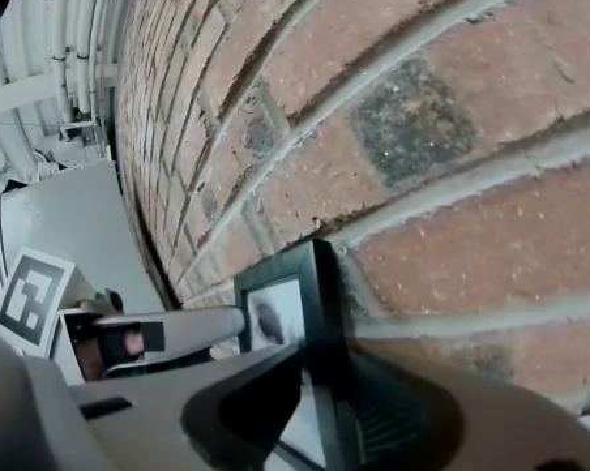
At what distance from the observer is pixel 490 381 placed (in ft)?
0.17

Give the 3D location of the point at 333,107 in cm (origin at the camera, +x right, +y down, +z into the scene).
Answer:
(1.5, -5.7, 7.9)

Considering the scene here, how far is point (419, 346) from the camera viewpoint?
7.9 centimetres

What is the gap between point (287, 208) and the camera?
0.386 ft

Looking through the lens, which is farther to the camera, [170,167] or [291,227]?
[170,167]

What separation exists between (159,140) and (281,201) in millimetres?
302

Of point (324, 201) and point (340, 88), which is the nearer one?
point (340, 88)

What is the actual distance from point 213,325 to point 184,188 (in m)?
0.19

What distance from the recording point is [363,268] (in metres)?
0.09

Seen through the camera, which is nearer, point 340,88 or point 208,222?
point 340,88

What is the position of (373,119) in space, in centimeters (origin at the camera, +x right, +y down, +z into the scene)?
(2.9, -4.7, 6.8)

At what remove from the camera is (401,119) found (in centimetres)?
6.1

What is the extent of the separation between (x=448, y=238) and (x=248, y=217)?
13.1 cm

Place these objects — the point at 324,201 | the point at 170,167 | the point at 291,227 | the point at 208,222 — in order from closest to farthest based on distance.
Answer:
the point at 324,201 < the point at 291,227 < the point at 208,222 < the point at 170,167

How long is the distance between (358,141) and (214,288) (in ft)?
0.92

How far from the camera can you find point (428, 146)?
5.7 cm

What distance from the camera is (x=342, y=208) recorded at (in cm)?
9.1

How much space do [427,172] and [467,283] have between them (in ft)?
0.15

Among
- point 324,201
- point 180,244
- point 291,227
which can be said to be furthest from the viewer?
point 180,244

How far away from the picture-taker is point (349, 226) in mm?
91

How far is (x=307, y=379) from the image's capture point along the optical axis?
0.10 meters

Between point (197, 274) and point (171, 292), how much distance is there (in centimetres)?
59.2

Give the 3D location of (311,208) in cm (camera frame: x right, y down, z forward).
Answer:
(0.8, -1.5, 10.5)
